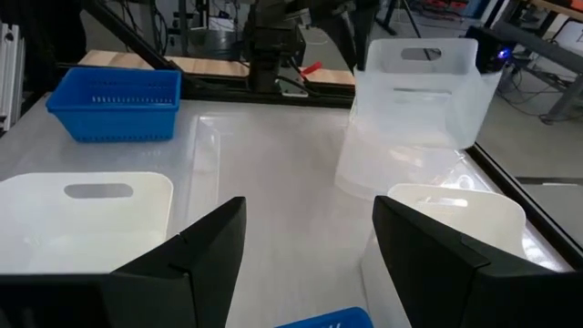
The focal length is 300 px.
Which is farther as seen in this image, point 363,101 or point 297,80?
point 297,80

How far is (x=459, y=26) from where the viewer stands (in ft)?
14.11

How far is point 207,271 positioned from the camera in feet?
0.22

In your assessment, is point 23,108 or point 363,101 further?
point 23,108

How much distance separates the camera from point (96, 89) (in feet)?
1.48

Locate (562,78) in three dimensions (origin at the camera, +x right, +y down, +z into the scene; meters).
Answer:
(2.466, -0.754, 2.652)

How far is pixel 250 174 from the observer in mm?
409

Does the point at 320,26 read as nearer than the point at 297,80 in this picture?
Yes

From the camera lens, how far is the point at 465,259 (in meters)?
0.06

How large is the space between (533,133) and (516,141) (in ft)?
0.94

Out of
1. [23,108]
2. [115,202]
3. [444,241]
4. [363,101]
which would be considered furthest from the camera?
[23,108]

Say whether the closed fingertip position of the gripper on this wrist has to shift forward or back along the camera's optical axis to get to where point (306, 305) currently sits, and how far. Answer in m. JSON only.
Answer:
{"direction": "forward", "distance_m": 0.172}

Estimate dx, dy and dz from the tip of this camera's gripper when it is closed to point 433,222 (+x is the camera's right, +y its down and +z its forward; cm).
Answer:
(3.0, -0.2, -2.6)

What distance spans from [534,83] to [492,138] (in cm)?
131.6

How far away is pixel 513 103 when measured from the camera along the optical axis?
2.77m

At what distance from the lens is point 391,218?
0.09 metres

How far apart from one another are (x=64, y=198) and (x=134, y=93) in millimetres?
249

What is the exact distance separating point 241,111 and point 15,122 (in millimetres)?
327

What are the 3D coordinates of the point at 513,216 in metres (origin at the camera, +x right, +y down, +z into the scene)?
(0.209, 0.050, 0.273)

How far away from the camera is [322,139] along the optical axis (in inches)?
19.59

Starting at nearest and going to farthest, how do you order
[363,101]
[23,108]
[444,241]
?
[444,241] < [363,101] < [23,108]

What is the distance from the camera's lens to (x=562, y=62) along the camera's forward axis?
2441 mm

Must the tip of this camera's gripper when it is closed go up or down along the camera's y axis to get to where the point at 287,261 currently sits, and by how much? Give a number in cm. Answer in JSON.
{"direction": "down", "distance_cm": 8.7}

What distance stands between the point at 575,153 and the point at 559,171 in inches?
16.02

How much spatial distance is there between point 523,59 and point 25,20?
3788 millimetres

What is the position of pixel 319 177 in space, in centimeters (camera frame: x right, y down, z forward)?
(4.2, 2.1, 42.6)

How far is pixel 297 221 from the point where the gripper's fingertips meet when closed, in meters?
0.25
